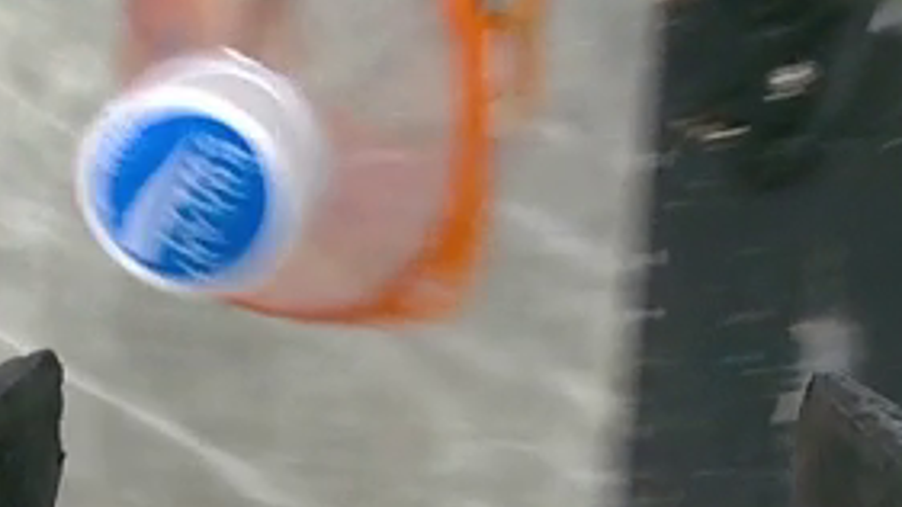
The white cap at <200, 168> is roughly 0.031 metres across.
